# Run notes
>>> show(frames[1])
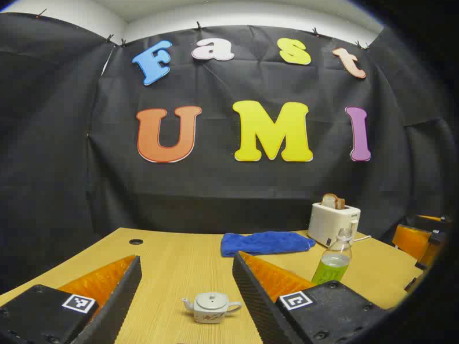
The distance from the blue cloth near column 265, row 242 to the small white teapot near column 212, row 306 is 37.7 cm.
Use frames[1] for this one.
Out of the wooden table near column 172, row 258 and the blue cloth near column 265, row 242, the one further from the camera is the blue cloth.
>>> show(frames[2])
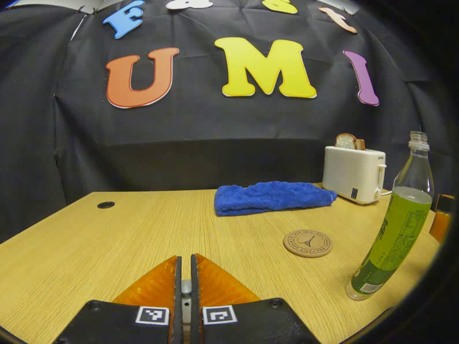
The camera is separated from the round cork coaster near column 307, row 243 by 26.9 cm.
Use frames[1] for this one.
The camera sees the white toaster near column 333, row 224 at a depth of 54.8 cm.
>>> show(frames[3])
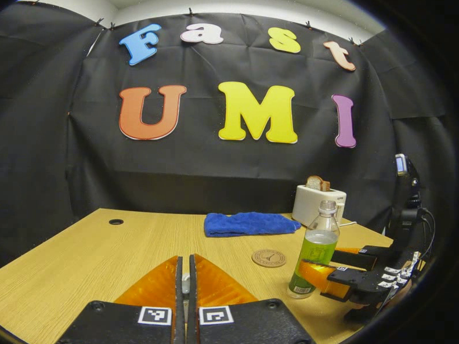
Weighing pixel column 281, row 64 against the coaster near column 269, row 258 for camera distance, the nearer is the coaster near column 269, row 258.
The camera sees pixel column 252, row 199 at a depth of 75.8 cm.
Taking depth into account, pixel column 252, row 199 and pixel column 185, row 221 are 28.9 cm apart.
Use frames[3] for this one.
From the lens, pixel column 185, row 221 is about 63.9 cm away.
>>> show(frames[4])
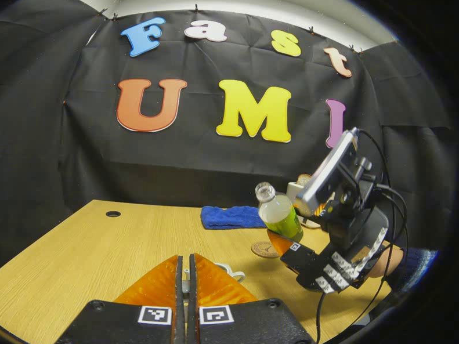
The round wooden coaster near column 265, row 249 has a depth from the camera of 44.8 cm.
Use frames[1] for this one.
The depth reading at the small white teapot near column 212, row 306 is 20.6 cm.
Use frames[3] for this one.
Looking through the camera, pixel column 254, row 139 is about 76.4 cm away.
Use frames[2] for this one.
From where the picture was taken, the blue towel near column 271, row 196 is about 44.6 cm away.
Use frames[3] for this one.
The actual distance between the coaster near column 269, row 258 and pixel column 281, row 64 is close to 98.1 cm.
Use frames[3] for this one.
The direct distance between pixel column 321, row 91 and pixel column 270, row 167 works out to 58.3 cm.
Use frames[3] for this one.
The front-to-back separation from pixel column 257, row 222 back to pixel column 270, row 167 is 16.5 cm.
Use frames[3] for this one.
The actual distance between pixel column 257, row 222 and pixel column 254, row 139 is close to 37.6 cm.
